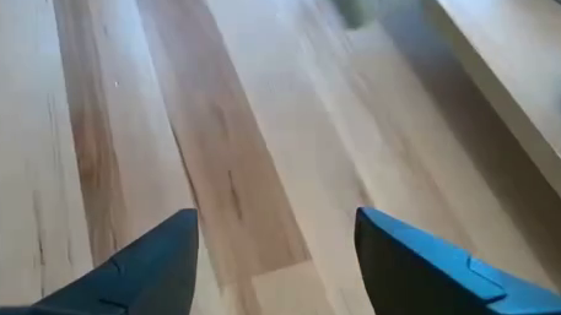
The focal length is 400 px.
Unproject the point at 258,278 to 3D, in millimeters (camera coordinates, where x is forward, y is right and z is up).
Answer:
(164, -9, -50)

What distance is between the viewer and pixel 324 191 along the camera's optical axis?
0.197 meters

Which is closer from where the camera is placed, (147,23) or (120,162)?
(120,162)

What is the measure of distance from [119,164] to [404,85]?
0.181 meters

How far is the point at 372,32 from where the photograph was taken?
0.916ft

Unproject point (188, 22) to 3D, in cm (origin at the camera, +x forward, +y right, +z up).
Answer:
(22.9, -5.4, 7.9)

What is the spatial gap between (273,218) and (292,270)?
2.4 centimetres

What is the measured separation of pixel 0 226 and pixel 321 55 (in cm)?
19.2

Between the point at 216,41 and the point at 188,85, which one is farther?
the point at 216,41

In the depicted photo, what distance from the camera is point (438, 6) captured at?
0.781 feet

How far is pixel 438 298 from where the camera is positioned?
7.1 centimetres

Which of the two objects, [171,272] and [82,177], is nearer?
[171,272]

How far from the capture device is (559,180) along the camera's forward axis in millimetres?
197

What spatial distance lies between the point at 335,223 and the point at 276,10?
0.487 feet

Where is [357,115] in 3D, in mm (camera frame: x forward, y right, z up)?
(232, 44, 24)

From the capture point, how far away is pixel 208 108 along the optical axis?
20.1 cm

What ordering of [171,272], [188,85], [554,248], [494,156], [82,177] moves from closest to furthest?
[171,272], [82,177], [188,85], [554,248], [494,156]

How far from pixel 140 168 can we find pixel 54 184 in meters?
0.035

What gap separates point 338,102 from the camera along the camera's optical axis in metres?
0.233

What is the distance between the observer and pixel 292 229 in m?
0.181

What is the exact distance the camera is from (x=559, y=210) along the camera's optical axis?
242 mm

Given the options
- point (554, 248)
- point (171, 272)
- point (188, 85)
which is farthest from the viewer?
point (554, 248)

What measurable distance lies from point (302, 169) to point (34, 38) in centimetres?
15.0
